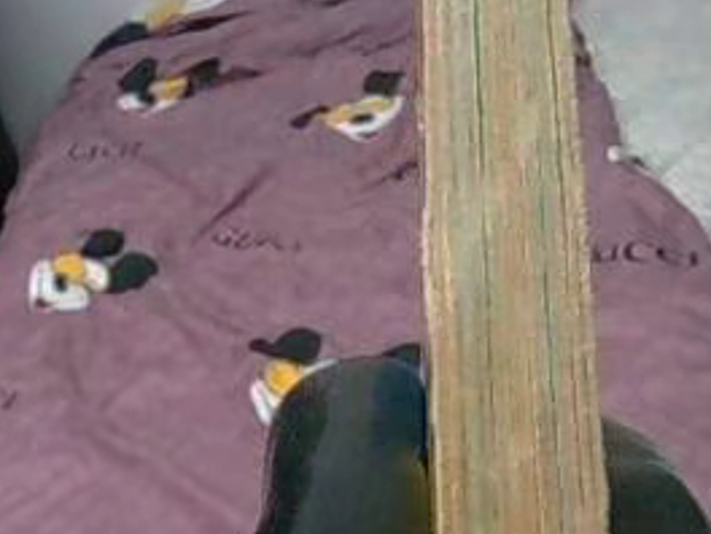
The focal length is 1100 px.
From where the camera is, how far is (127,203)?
1.067m

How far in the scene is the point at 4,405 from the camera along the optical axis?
0.827 meters

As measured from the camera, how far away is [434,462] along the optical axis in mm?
68

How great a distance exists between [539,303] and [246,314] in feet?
2.572

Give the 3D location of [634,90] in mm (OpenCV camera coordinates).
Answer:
(276, -173, 1092)

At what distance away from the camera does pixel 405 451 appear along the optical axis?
0.075m

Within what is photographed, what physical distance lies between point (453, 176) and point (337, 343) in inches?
27.85

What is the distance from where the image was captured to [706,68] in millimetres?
1097

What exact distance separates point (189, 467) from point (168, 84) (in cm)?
69.2

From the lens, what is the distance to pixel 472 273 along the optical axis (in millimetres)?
72

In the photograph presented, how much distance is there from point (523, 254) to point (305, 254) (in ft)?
2.740

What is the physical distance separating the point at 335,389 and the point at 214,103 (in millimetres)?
1167

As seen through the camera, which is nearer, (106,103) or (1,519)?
(1,519)

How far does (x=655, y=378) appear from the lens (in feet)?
2.133

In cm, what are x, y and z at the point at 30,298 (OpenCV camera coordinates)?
(-28.3, 2.9, 96.8)

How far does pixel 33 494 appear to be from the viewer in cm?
71.8

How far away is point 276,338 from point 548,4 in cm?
73.0

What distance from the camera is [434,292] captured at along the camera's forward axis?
0.072 m

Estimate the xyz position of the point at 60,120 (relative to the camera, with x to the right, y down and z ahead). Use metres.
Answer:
(-0.344, -0.169, 1.308)
